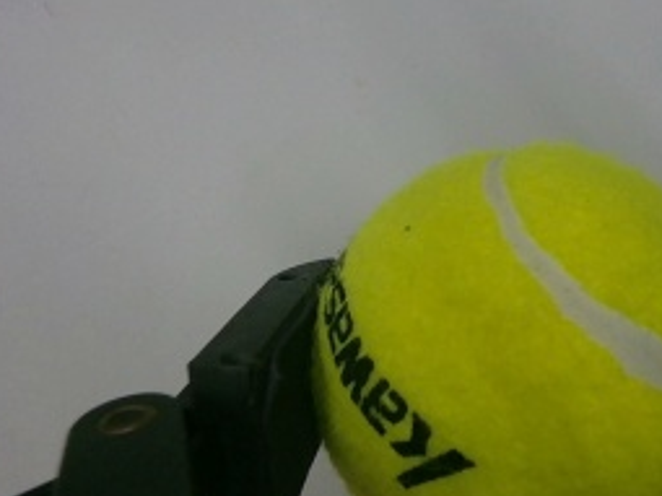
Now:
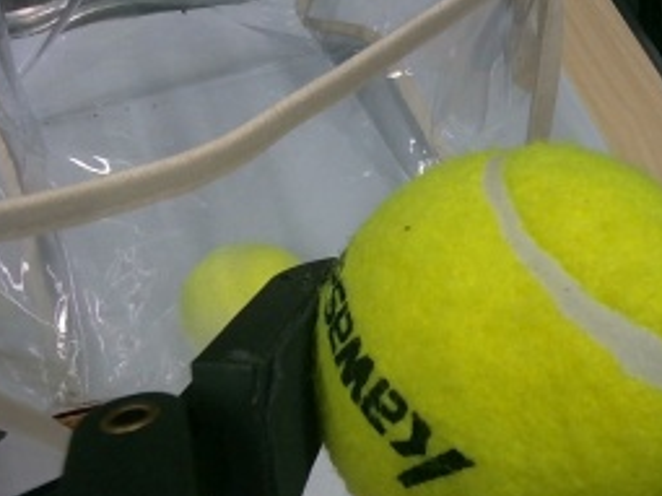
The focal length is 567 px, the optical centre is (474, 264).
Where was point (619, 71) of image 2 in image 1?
out of view
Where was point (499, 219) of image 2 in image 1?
moved
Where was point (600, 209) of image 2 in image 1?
moved
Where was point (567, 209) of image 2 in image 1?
moved
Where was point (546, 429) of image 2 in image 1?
moved
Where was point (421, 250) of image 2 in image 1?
moved
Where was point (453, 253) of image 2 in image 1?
moved
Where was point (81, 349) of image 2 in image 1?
out of view
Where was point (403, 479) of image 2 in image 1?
on the gripper
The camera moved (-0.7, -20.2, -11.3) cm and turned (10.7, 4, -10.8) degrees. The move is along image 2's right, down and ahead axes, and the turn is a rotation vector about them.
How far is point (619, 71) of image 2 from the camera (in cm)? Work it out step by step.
Match in image 1: out of view, so can't triangulate
Depth ≈ 47.0 cm
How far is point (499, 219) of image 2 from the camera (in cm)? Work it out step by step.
Match in image 1: it moved, so can't triangulate
Depth ≈ 7.1 cm
